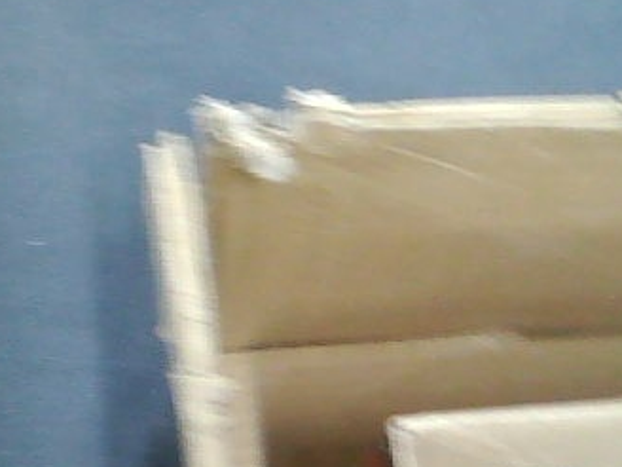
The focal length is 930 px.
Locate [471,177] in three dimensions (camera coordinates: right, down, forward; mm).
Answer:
(55, -19, 328)

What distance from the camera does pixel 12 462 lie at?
410 millimetres

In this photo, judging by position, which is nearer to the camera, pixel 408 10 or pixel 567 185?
pixel 567 185

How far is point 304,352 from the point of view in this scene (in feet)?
1.429

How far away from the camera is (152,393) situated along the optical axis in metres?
0.433

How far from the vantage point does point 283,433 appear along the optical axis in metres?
0.420

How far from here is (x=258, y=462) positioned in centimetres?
40.8

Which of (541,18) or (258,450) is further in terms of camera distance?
(541,18)

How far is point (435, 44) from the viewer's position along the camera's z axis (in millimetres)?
591

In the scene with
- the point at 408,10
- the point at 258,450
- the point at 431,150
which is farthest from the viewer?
the point at 408,10

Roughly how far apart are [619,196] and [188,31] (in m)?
0.305

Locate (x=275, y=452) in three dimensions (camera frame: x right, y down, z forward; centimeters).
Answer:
(-1.6, 9.8, 41.6)

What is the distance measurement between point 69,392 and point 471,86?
30.2cm

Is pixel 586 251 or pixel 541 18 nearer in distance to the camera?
pixel 586 251

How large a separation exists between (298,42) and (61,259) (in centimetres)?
20.6

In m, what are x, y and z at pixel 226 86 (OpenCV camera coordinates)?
(-0.049, -0.086, 0.548)

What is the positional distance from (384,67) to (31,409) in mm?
293

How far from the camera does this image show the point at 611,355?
46.1 centimetres

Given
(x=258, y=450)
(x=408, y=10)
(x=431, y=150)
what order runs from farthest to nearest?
1. (x=408, y=10)
2. (x=258, y=450)
3. (x=431, y=150)

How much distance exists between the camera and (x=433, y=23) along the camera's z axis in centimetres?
60.0

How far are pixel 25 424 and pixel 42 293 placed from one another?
68 mm

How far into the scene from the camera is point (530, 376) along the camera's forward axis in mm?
449

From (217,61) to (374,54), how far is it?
97 millimetres
